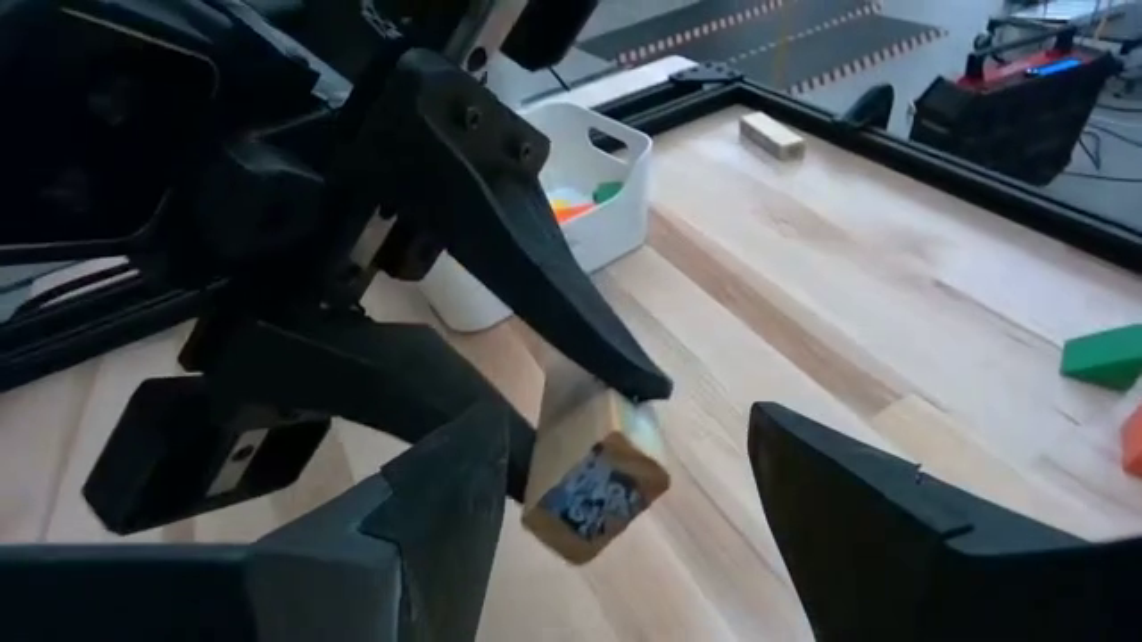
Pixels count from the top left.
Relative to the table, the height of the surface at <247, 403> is 18.7 cm.
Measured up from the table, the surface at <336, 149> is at 22.4 cm.
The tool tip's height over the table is 18.7 cm.
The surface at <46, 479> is 0.0 cm above the table.
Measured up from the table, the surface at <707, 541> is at 0.0 cm.
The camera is 27.5 cm above the table.
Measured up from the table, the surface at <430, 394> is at 18.2 cm.
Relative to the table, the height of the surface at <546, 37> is 22.7 cm.
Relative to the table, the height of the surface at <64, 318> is 2.0 cm.
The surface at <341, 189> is 21.6 cm above the table.
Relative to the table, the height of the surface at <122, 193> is 23.1 cm.
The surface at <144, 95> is 24.6 cm above the table.
